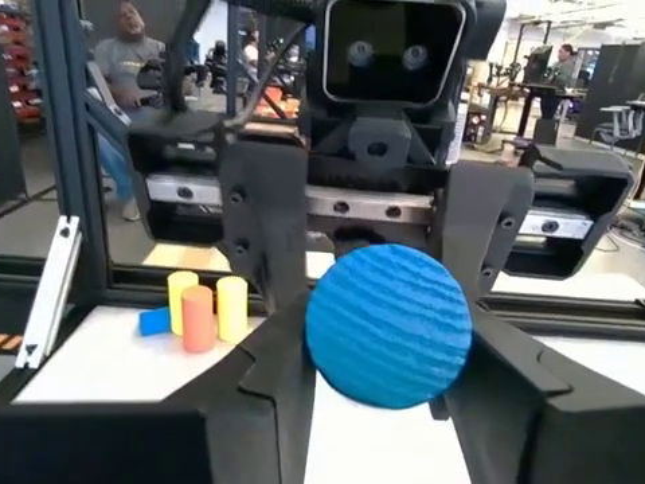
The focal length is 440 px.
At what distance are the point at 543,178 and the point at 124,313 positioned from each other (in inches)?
17.91

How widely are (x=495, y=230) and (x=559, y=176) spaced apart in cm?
3.3

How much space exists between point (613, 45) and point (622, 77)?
0.324 metres

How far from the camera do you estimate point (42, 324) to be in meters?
0.411

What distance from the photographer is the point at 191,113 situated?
0.162 metres

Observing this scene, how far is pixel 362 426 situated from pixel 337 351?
1.055ft

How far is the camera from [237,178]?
151 millimetres

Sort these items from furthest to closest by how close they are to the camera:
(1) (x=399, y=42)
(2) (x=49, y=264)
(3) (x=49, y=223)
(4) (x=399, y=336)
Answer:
(3) (x=49, y=223)
(2) (x=49, y=264)
(1) (x=399, y=42)
(4) (x=399, y=336)

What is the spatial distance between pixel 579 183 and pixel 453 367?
12.8 centimetres

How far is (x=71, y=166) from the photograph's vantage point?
43.4 cm

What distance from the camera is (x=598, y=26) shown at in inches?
156.85

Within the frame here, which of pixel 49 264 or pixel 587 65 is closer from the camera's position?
pixel 49 264

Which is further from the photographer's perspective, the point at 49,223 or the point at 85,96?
the point at 49,223

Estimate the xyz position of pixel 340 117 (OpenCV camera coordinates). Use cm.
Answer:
(0.7, -4.7, 16.5)

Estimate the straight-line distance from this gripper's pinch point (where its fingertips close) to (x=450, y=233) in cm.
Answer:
5.1

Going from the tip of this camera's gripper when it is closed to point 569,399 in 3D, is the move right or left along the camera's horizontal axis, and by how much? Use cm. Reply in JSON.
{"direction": "right", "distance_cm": 2.1}

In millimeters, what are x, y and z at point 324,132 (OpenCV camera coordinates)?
(1, -42, 166)

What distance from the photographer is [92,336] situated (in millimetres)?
443

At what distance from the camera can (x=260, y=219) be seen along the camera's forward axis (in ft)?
0.509

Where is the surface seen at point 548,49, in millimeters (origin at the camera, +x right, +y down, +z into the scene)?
(2283, -1944, 4322)

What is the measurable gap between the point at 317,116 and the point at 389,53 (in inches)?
1.33

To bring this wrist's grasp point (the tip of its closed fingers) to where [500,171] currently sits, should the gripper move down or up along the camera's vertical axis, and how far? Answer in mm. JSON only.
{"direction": "up", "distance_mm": 42}

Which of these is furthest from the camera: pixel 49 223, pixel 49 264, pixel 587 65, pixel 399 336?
pixel 587 65

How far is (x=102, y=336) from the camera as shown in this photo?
1.458 feet

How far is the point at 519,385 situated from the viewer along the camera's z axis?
0.063 meters

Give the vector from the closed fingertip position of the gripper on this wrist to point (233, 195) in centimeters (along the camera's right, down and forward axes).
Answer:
(-4.3, -3.5, 4.6)

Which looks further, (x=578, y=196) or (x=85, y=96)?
(x=85, y=96)
